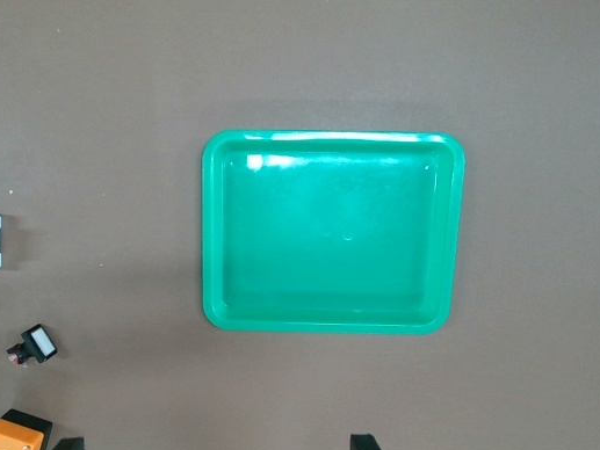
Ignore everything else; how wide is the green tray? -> 13.0 inches
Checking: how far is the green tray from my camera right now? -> It's about 24.0 inches away.
